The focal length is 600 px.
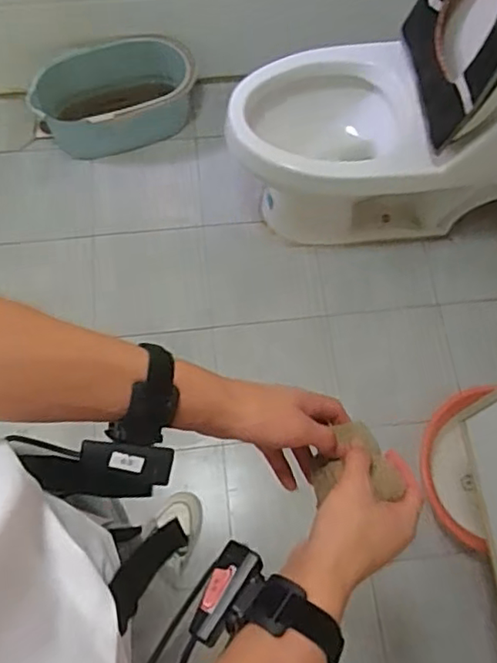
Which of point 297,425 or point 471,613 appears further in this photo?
point 471,613

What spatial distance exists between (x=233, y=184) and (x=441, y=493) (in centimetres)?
98.2

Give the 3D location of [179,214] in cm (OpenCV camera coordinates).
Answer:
(-19.8, -33.6, 171.3)

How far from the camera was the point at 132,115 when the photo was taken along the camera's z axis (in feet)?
5.434

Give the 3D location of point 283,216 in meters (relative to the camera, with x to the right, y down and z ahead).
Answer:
(0.100, -0.325, 1.672)

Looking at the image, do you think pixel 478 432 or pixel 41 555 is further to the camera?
pixel 478 432

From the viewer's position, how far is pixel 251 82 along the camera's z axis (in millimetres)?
1418

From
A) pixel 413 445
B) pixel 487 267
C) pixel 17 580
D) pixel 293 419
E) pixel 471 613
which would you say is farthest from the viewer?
pixel 487 267

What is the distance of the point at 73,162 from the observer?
68.81 inches

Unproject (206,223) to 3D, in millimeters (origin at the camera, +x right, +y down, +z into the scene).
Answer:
(-119, -312, 1725)

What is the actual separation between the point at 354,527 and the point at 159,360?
19.5cm

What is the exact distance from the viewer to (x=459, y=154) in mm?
1236

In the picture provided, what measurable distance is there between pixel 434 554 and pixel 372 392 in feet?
1.454

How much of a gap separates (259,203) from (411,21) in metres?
0.597

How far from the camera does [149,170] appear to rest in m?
1.760

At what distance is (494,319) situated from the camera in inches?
65.36

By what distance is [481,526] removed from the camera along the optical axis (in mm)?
1357

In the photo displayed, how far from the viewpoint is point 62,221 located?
1724 millimetres

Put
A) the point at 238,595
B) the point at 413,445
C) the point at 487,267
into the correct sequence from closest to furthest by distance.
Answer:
1. the point at 238,595
2. the point at 413,445
3. the point at 487,267

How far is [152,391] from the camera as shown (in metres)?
0.447

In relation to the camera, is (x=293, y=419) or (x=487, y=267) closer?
(x=293, y=419)

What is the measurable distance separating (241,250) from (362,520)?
1.345m

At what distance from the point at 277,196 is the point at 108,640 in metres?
1.400
